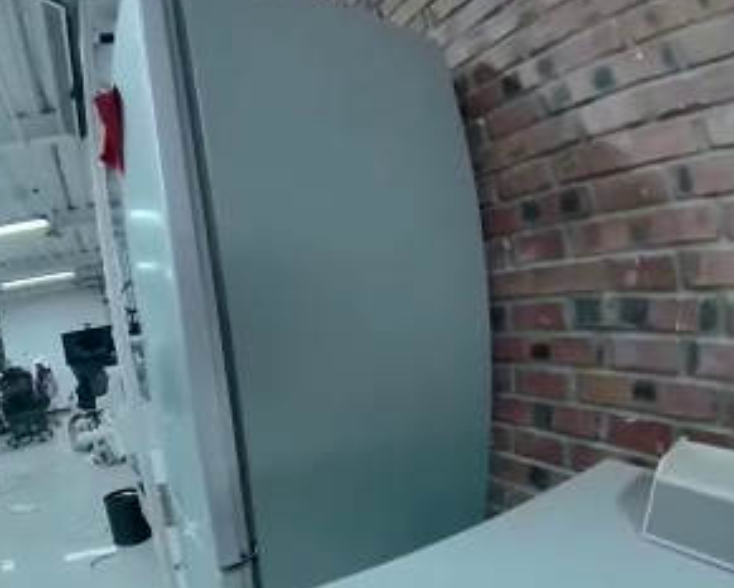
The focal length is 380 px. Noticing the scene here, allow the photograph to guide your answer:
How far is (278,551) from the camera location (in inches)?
16.48

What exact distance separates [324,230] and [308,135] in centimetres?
13.4

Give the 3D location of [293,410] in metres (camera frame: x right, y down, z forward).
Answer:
(-0.087, 0.142, 0.460)

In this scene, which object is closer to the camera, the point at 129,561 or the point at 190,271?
the point at 190,271

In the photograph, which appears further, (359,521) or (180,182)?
(359,521)

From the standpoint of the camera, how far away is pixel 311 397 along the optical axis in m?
0.478

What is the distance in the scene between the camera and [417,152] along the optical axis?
65.5 cm

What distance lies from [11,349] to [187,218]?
404.8 cm

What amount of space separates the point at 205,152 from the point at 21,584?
184.7 cm

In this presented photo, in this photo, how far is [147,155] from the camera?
442 millimetres

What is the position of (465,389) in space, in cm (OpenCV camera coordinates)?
(17.0, 15.2, 66.1)

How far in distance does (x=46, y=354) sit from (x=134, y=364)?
3.459 metres

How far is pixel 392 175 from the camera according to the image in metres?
0.613

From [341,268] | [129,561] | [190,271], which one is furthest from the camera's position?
[129,561]

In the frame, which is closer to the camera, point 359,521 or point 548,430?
point 359,521

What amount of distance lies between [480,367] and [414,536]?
12.12 inches

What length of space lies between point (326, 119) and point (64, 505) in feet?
8.409

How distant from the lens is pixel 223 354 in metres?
0.420

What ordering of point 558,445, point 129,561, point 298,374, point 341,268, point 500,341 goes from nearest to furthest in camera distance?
point 298,374 < point 341,268 < point 558,445 < point 500,341 < point 129,561

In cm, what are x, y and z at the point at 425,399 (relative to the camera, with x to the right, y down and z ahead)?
(9.5, 15.8, 60.1)

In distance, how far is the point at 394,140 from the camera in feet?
2.063

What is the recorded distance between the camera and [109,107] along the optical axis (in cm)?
54.3

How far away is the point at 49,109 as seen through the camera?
2.171m
